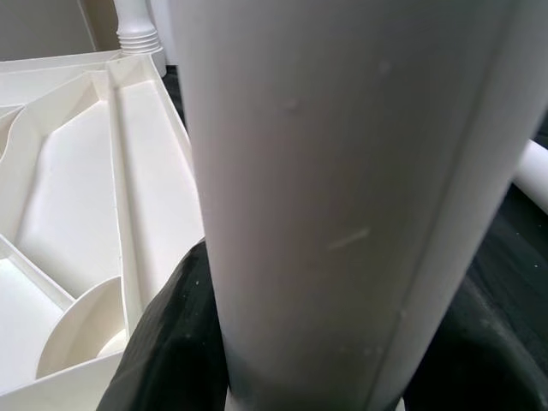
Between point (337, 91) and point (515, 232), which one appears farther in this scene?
point (515, 232)

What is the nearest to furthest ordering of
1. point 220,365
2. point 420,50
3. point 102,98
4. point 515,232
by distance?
point 420,50 → point 220,365 → point 515,232 → point 102,98

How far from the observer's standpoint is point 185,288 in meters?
0.06

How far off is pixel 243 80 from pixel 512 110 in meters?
0.04

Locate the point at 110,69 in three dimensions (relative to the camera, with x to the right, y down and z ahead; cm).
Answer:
(-17.2, -13.9, 36.1)

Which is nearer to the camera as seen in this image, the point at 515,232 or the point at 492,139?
the point at 492,139

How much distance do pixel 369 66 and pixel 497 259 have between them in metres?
0.17

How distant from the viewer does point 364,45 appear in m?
0.04

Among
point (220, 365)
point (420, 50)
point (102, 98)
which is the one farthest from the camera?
point (102, 98)

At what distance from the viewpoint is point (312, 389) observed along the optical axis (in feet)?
0.19

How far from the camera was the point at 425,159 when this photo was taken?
0.04 m

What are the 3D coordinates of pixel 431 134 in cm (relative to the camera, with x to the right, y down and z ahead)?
(2.0, -0.8, 4.3)

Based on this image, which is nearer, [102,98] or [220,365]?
[220,365]

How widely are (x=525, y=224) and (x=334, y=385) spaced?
0.18m

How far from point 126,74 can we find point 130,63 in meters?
0.01

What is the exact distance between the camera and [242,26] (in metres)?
0.04

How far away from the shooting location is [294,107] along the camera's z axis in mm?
42

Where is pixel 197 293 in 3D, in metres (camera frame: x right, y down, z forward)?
(-0.014, 0.016, 0.062)

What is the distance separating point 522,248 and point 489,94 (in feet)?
0.55

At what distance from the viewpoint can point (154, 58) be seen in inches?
15.30

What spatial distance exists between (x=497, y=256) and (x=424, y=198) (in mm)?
157

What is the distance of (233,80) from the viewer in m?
0.04

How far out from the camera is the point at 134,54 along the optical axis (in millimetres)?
386
